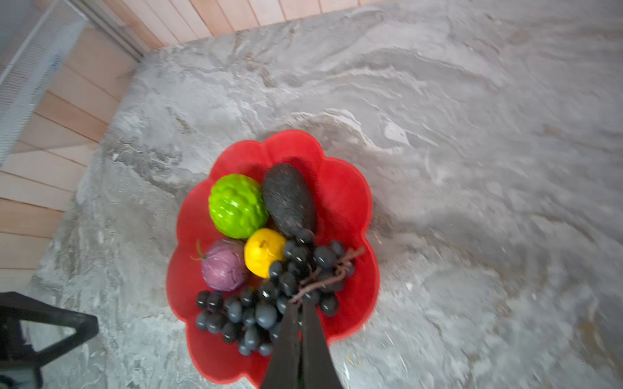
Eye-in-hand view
Query: I want to know how far the spot at (301, 263) is from the camera.
(a) 0.36 m (b) 0.20 m
Result: (b)
Query: I want to know how far the spot at (421, 143) is from the camera.
(a) 0.13 m (b) 0.25 m (c) 0.49 m
Result: (b)
Query: I want to know how far the spot at (474, 290) is from the camera.
(a) 0.30 m (b) 0.19 m
Result: (b)
Query: I want to know how far the spot at (319, 239) is from the camera.
(a) 0.10 m (b) 0.26 m (c) 0.06 m (d) 0.16 m
Result: (b)
